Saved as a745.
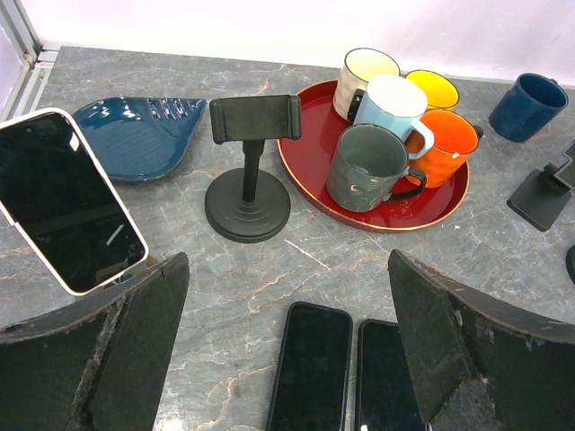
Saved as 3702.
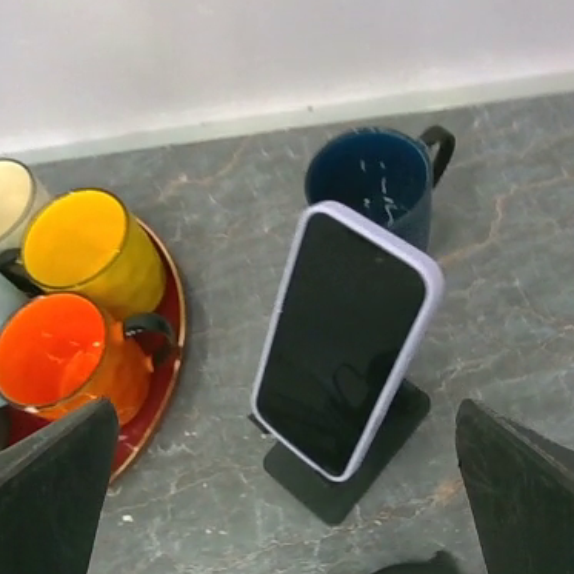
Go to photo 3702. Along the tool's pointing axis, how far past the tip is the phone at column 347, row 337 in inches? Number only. 4.3
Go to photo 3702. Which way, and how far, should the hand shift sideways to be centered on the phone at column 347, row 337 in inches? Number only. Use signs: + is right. +1.2
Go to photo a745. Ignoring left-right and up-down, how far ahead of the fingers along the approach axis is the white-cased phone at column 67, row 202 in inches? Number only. 4.3
